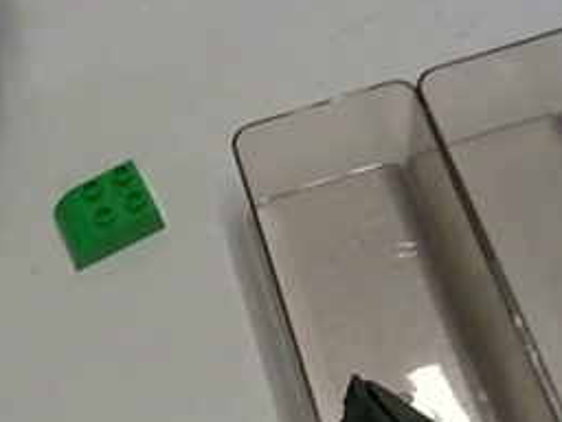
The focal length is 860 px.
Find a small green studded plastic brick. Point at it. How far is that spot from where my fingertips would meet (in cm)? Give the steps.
Where the fingertips would meet: at (135, 401), depth ≈ 14.9 cm
Small green studded plastic brick: at (106, 214), depth ≈ 40.2 cm
Ahead = object depth − fingertip depth = 40.2 − 14.9 = 25.3 cm
Right of the fingertips ≈ -2.4 cm
Down from the fingertips ≈ -5.9 cm
Straight-line distance = √(ahead² + right² + down²) = √(25.3² + (-2.4)² + (-5.9)²) = 26.1 cm
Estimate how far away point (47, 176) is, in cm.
44.0
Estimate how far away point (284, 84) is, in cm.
43.4
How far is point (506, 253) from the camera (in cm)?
37.6
